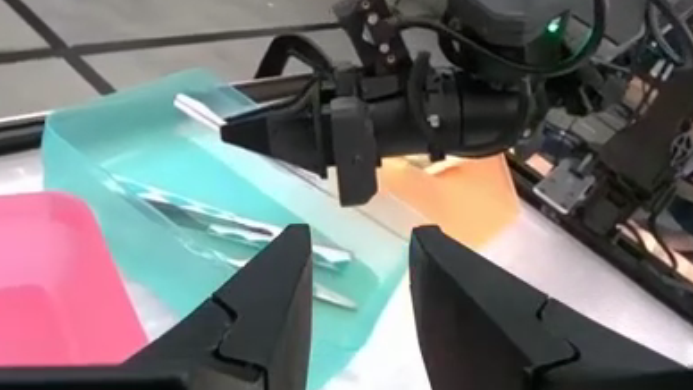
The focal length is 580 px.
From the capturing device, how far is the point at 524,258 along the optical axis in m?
0.66

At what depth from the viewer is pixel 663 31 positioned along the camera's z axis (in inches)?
15.95

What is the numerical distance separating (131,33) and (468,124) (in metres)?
2.38

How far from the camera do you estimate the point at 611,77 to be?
370 millimetres

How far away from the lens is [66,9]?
91.85 inches

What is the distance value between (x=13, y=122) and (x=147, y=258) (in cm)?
16.7

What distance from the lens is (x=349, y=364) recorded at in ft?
1.39

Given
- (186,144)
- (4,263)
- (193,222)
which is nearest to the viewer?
(4,263)

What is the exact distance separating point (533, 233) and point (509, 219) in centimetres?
14.3

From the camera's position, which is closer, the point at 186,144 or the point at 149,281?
the point at 149,281

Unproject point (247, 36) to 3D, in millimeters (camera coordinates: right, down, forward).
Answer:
(-514, -817, 2912)

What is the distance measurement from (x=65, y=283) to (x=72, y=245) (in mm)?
28

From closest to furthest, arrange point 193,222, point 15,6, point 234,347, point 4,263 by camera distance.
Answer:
point 234,347, point 4,263, point 193,222, point 15,6

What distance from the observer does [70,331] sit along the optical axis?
1.104 ft

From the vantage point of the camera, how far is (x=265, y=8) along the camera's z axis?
3322mm

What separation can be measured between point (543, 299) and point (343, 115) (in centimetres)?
24.3

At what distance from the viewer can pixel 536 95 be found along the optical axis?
0.36m

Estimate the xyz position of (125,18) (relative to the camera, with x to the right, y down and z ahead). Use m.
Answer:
(-1.000, -0.796, 2.505)

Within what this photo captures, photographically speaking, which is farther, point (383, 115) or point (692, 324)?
point (692, 324)

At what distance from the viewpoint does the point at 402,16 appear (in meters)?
0.35

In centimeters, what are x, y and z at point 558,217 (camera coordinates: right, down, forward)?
(26.8, 2.7, 76.1)

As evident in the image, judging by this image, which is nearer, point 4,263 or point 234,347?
point 234,347

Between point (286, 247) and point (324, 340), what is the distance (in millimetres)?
346
